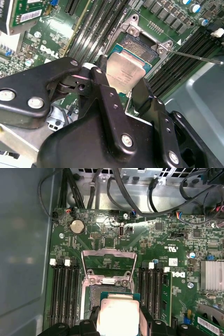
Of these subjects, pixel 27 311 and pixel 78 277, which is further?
pixel 78 277

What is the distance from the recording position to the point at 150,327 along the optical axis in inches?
3.92

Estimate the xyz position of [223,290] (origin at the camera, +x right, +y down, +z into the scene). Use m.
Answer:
(0.158, 0.051, 0.194)

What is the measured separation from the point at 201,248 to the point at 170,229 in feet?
0.176

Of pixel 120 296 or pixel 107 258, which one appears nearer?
pixel 120 296

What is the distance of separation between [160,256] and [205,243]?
0.242 ft

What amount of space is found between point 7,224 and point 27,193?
4.7 cm

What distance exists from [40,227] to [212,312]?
231 millimetres

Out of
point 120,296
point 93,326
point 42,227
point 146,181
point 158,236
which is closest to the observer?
point 93,326

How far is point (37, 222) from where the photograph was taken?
175 millimetres

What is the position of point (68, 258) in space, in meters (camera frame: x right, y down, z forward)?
(-0.063, 0.007, 0.206)

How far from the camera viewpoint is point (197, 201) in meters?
0.204

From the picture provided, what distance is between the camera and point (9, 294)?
132 mm

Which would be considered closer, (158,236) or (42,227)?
(42,227)

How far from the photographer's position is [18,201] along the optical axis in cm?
13.9

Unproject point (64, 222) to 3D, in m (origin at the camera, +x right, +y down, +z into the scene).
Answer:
(-0.071, -0.047, 0.211)

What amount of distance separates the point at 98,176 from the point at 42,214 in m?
0.111

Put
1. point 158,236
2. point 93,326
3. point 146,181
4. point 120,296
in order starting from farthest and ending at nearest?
1. point 146,181
2. point 158,236
3. point 120,296
4. point 93,326

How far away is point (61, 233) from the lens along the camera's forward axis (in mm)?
210

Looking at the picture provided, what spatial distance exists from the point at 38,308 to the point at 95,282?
84 millimetres

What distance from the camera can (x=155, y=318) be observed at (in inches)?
7.72

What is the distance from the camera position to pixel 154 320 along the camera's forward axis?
0.109 meters

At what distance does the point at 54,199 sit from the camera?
0.214 metres
